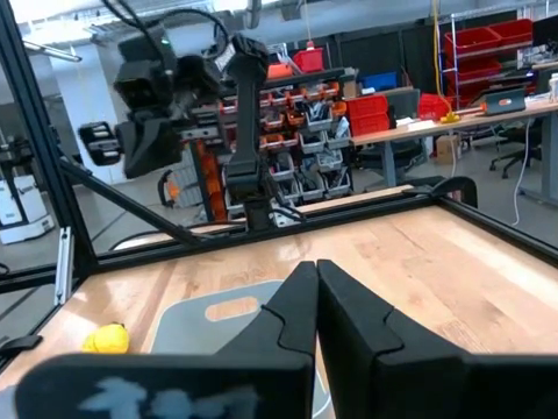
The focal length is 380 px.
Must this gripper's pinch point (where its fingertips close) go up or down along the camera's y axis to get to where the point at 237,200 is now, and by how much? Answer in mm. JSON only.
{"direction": "up", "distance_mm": 36}

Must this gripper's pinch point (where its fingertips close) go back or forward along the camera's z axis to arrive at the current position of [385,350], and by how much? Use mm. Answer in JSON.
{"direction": "back", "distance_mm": 51}

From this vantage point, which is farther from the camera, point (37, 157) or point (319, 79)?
point (319, 79)

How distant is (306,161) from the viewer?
7.196 feet

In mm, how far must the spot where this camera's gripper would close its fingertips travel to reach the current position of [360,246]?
550

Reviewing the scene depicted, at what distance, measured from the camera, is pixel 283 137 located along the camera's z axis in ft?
7.119

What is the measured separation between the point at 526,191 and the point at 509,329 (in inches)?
113.92

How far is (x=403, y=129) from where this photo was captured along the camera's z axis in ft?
7.243

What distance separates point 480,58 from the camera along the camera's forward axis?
3.599 meters

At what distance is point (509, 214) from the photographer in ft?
8.297

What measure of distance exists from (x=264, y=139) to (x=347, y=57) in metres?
1.971

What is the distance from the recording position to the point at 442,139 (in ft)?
11.035

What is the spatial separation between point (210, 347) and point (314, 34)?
4.389 m

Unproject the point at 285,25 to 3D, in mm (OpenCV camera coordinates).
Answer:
(72, -2132, 4352)

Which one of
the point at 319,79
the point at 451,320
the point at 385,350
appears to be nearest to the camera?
the point at 385,350

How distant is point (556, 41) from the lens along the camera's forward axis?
133.44 inches

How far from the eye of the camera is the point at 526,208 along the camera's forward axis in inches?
102.60

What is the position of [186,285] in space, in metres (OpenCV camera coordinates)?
(-0.151, 0.124, 0.614)

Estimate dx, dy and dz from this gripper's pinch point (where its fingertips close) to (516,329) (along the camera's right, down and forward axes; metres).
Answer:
(0.231, 0.103, 0.271)

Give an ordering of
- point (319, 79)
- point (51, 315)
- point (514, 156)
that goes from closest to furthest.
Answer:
point (51, 315), point (319, 79), point (514, 156)

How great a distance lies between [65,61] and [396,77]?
12.605 feet

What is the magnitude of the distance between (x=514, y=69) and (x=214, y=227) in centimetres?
386.6

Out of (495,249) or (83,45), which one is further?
(83,45)

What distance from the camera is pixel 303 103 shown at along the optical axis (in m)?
2.092

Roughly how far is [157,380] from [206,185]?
248.2 cm

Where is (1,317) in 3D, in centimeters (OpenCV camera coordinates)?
(-191.5, 74.2, 256.4)
